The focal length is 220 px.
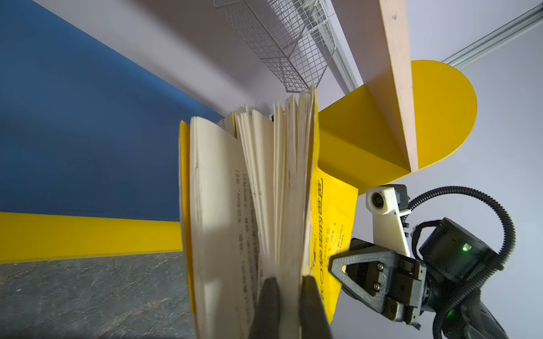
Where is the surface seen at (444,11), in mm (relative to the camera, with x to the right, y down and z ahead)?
(461, -393, 559)

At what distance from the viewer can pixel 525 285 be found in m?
0.544

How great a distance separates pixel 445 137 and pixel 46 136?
506 millimetres

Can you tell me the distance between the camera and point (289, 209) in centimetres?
9.8

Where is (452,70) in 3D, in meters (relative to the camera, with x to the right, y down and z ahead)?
(0.323, -0.165, 0.376)

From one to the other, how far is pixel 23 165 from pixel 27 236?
140 millimetres

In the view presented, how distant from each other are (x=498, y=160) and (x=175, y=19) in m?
0.905

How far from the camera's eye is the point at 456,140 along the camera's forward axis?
1.149ft

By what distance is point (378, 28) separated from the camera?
0.409 ft

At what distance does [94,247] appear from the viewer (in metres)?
0.309

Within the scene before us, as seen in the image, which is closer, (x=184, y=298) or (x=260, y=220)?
(x=260, y=220)

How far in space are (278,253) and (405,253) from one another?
0.814ft

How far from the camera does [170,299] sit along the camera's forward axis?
37.0 centimetres

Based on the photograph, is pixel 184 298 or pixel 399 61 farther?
pixel 184 298

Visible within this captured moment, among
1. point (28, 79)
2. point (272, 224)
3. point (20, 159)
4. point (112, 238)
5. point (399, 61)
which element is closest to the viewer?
point (272, 224)

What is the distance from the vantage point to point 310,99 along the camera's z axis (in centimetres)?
10.4

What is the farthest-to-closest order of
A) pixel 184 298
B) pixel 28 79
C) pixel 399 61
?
pixel 184 298
pixel 28 79
pixel 399 61

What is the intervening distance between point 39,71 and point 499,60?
1056 mm

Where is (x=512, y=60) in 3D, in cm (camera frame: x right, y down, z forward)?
(74.5, -31.5, 63.9)

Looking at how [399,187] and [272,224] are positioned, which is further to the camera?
[399,187]

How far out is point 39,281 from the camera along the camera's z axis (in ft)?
0.874

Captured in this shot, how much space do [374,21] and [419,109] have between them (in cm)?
34.0

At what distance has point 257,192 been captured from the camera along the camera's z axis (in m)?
0.102
